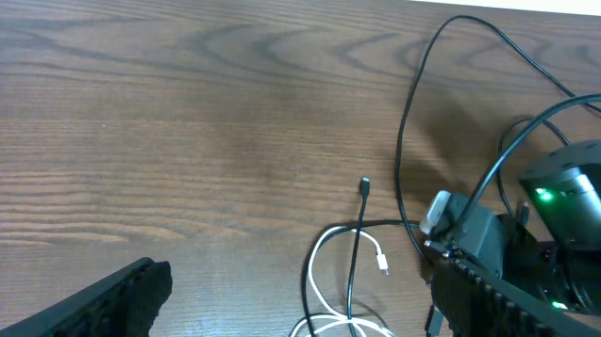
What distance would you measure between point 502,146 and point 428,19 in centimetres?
22.7

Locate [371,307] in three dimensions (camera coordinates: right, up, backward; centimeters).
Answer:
(8.4, -16.5, -36.0)

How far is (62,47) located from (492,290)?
0.491 metres

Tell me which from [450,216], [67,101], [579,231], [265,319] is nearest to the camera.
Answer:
[579,231]

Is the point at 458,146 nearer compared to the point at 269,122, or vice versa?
the point at 269,122

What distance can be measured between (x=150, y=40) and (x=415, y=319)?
1.587 ft

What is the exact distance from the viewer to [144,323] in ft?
0.305

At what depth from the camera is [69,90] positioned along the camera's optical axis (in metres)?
0.367

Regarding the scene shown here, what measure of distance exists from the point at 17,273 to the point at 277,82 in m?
0.357

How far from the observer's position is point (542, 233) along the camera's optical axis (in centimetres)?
41.9

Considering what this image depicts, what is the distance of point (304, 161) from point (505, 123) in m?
0.315

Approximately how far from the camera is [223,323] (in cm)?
33.2

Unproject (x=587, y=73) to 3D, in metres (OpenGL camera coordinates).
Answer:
(0.480, 0.159, -0.504)

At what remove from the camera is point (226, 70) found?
40.5 cm

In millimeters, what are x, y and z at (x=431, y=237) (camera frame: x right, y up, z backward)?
(121, -64, -282)

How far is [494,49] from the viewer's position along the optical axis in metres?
0.486

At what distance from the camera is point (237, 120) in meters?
0.390

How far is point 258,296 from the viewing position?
0.344 metres

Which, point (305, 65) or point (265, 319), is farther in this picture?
point (305, 65)

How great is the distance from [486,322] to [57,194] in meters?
0.410

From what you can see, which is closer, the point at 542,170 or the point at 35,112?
the point at 542,170

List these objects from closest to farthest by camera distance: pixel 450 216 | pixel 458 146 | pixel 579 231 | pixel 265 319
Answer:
pixel 579 231, pixel 450 216, pixel 265 319, pixel 458 146

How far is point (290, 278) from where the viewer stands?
0.354 meters
